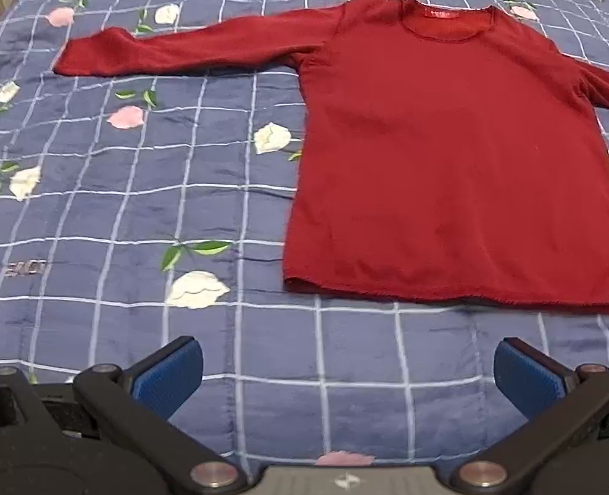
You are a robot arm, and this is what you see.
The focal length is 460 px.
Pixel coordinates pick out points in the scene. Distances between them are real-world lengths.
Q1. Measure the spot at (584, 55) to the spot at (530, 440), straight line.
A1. 75.8 cm

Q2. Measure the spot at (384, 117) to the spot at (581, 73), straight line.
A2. 32.3 cm

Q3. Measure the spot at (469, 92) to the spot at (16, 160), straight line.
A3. 58.7 cm

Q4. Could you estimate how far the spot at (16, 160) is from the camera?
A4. 49.9 cm

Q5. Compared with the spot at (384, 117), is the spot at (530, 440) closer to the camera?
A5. Yes

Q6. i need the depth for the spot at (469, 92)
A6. 53.0 cm

